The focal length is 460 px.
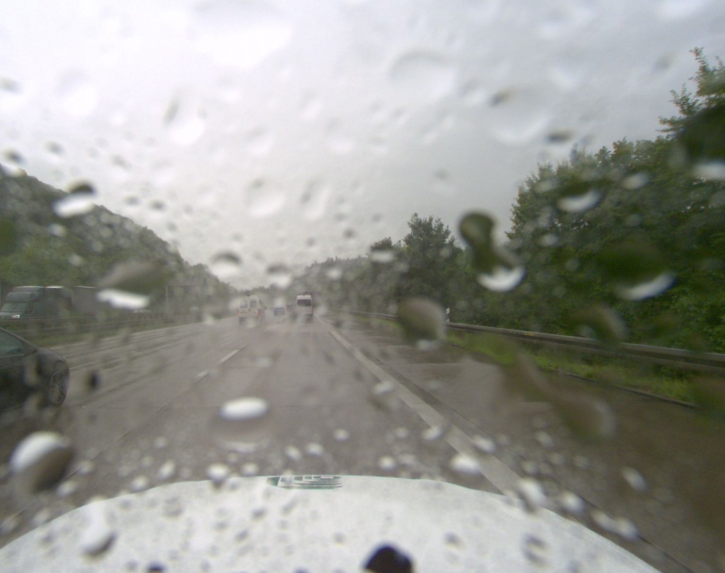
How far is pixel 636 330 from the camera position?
14484mm

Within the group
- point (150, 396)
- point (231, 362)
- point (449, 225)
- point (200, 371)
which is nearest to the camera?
point (150, 396)

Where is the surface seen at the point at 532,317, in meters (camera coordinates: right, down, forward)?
(6.46, 1.24, 19.31)

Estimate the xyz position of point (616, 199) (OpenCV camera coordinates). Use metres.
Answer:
(7.71, -2.62, 15.82)

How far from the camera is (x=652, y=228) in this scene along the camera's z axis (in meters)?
14.7

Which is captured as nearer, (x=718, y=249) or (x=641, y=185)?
(x=718, y=249)

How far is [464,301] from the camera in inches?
1967

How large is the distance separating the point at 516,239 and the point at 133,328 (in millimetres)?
22416

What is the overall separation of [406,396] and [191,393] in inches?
142

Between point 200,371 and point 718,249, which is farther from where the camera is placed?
point 718,249

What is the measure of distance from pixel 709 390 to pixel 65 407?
975 cm

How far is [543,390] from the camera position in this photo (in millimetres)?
8206

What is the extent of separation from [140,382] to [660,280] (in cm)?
1364

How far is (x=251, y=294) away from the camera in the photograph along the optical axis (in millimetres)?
37158

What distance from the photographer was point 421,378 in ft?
31.0

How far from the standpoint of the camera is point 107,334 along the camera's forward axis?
77.2 ft

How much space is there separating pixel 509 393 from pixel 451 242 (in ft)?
123

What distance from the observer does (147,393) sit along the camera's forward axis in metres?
7.49

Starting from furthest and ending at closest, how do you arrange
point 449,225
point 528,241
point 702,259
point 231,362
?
point 449,225 > point 528,241 > point 702,259 > point 231,362

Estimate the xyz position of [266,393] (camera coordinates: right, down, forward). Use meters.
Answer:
(-1.65, 1.77, 7.48)

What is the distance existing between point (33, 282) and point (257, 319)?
39.4 m

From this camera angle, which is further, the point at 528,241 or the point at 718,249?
the point at 528,241

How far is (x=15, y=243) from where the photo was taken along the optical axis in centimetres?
6325
